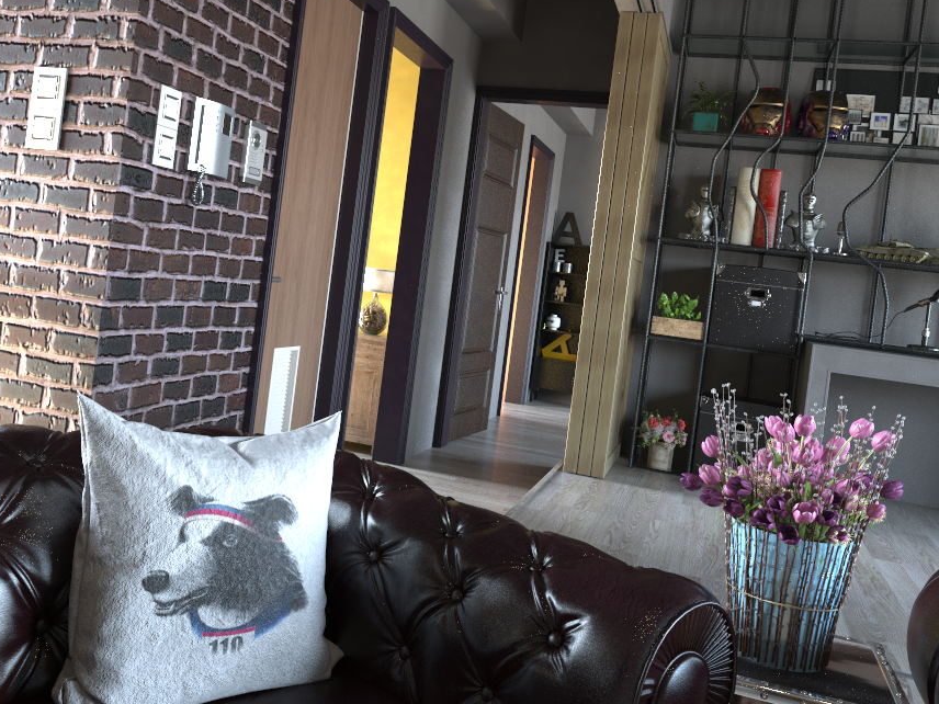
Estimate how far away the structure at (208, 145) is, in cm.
345.1
